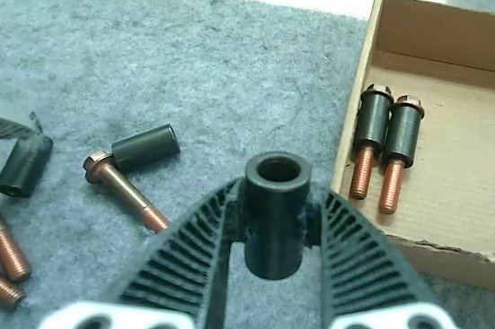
How much jaw opening does the black cylindrical metal sleeve @ [274, 192] require?

0.7 inches.

depth check: the cardboard box @ [483, 219] vs the black cylindrical metal sleeve @ [274, 192], which is farther
Options: the cardboard box | the black cylindrical metal sleeve

the cardboard box

